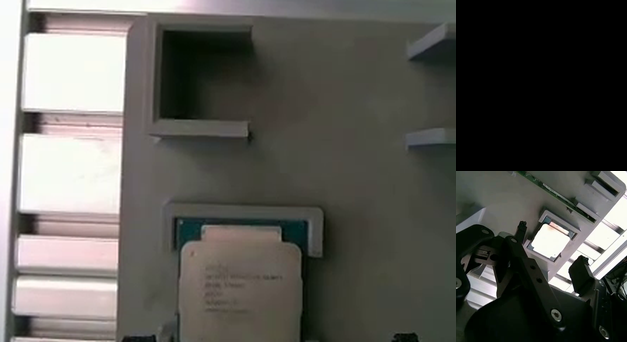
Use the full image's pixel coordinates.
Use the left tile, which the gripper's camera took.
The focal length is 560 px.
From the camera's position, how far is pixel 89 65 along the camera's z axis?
0.722 feet

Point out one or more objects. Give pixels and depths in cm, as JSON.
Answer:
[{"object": "grey fixture", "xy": [397, 214], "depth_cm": 21.2}, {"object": "cpu", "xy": [239, 288], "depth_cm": 19.9}]

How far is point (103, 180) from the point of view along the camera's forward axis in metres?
0.222

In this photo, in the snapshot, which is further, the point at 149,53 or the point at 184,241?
the point at 184,241

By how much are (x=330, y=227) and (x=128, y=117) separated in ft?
0.286

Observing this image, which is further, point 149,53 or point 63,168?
point 63,168

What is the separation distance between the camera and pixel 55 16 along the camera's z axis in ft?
0.729

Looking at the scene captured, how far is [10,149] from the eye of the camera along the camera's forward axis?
0.222 meters

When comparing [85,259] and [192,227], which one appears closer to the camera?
[192,227]

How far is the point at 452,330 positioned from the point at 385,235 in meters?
0.044

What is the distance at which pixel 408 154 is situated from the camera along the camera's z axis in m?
0.211

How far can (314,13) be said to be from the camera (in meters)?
0.217

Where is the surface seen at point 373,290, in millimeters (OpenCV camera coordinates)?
(55, 45, 213)

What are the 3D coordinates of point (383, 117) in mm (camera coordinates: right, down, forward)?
(59, -21, 211)

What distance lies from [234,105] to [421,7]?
0.085 meters

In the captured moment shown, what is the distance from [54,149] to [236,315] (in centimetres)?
9.6

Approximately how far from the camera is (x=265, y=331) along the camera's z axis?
20.0 centimetres

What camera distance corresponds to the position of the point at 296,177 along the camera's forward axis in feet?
0.697
